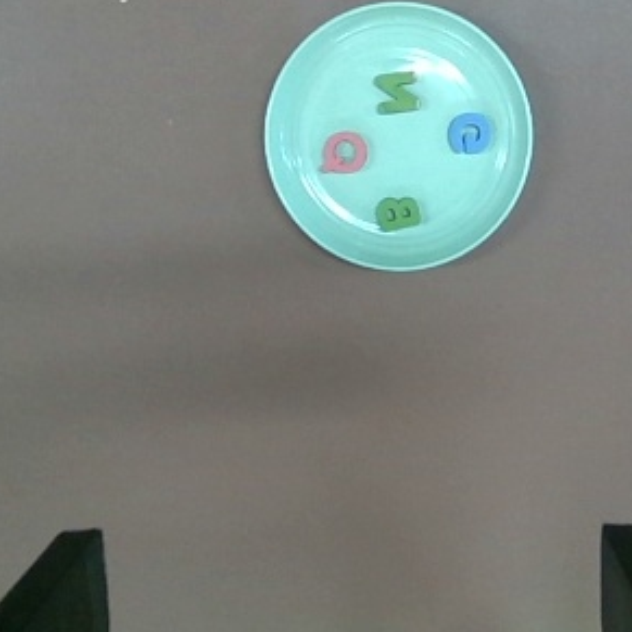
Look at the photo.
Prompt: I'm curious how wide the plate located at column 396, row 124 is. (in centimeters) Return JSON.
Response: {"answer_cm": 19.6}

